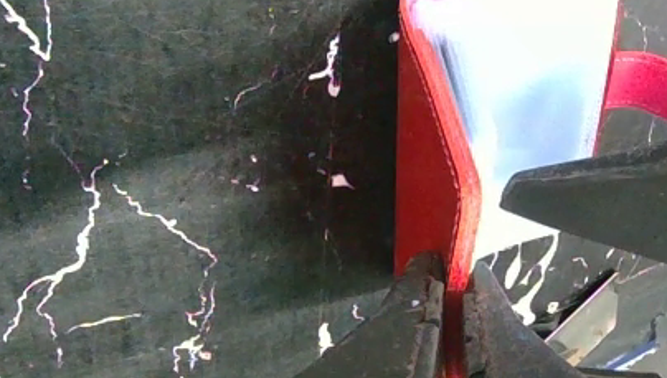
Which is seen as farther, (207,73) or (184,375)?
(184,375)

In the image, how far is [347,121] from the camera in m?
0.191

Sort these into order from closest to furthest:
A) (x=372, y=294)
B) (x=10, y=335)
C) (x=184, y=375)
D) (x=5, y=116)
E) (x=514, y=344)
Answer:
(x=514, y=344)
(x=5, y=116)
(x=10, y=335)
(x=184, y=375)
(x=372, y=294)

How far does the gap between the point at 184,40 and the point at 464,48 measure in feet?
0.231

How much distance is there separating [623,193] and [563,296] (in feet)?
0.451

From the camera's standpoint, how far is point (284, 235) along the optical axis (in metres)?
0.201

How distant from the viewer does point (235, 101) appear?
0.173m

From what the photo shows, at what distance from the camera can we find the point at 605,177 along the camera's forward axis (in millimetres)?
169

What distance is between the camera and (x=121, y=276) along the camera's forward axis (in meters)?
0.183

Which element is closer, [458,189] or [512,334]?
[512,334]

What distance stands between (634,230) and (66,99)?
13.9 centimetres

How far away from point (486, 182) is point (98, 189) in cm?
10.5

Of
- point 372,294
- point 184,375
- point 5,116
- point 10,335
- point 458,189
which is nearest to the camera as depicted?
point 458,189

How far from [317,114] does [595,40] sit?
90mm

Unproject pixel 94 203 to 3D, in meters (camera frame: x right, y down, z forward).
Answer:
(-0.052, 0.003, 0.170)

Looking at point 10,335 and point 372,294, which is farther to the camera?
point 372,294

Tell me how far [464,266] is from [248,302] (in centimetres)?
9.9

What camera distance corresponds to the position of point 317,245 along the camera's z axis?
0.688 feet

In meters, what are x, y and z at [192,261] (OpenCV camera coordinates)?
(-0.035, 0.018, 0.191)

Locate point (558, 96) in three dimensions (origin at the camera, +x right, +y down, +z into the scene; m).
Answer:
(0.069, -0.028, 0.211)

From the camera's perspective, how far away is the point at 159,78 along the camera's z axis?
161mm

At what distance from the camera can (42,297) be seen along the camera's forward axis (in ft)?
0.579

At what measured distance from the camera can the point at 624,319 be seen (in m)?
0.342
